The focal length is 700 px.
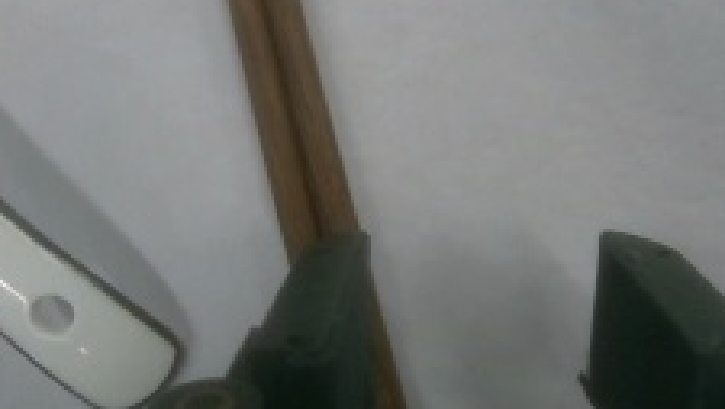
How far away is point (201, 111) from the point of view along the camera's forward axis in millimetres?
123

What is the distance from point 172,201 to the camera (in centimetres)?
12.2

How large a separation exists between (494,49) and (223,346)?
69 millimetres

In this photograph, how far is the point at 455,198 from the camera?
120 millimetres

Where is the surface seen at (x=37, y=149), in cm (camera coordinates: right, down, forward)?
(-5.5, -0.9, 12.4)

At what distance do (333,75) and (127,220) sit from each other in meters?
0.043

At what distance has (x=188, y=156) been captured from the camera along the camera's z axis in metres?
0.123

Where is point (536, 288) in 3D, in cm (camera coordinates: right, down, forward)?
(3.0, 1.5, 11.9)

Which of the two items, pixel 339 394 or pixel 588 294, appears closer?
pixel 339 394

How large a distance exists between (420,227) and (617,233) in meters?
0.039

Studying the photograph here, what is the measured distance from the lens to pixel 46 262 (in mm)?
111

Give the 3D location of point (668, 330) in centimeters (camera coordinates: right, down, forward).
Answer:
(3.2, 1.3, 7.1)

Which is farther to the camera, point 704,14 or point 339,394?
point 704,14

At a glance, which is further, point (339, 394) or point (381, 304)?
point (381, 304)

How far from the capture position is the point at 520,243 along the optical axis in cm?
12.0

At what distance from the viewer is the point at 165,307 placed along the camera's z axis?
12.1 centimetres

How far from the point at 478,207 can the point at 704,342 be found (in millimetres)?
57

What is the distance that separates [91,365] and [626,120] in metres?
0.098

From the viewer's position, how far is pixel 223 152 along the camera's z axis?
122 mm

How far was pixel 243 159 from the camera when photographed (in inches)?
4.81

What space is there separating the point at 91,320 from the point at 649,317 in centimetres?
8.3
